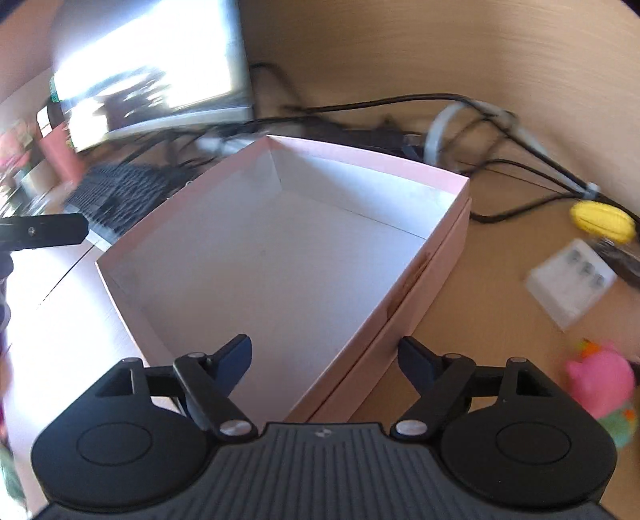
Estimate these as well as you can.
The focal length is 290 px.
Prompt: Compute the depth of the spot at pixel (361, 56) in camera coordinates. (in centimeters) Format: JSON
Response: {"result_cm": 27.0}

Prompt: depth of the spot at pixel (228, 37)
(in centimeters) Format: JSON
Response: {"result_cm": 20.3}

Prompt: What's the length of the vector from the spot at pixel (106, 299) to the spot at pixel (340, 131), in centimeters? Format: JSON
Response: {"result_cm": 32.5}

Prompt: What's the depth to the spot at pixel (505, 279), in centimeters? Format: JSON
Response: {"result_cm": 20.0}

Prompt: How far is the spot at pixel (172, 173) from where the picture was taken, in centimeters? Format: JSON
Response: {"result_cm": 33.1}

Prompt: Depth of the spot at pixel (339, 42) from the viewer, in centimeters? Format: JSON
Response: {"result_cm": 26.9}

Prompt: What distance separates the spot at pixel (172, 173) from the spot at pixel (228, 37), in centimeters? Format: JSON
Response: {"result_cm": 18.7}

